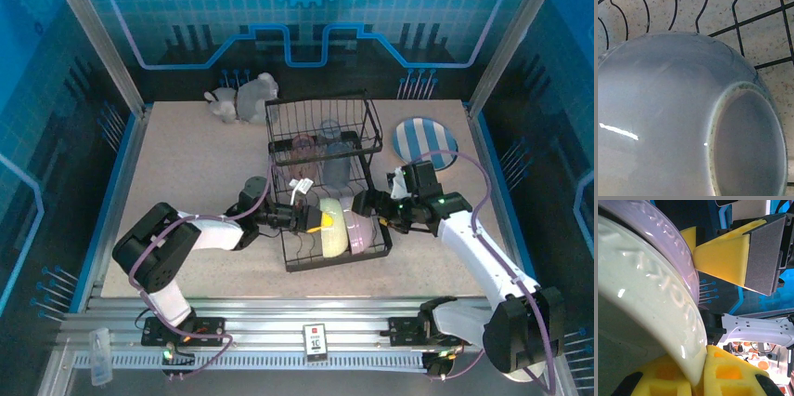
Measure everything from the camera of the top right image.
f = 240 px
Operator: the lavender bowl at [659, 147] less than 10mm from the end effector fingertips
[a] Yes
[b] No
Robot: [b]
